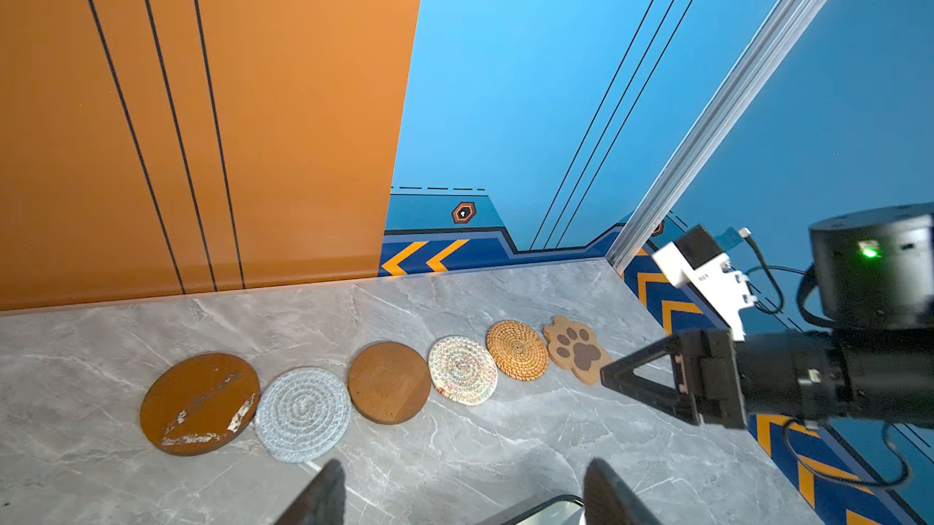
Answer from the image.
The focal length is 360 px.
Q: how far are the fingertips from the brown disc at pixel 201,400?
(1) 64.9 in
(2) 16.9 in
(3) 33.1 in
2
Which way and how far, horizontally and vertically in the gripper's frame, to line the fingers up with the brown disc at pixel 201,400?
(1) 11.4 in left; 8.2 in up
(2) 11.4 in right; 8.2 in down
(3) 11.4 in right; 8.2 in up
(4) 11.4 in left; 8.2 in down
4
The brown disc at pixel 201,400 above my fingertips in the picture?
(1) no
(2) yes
2
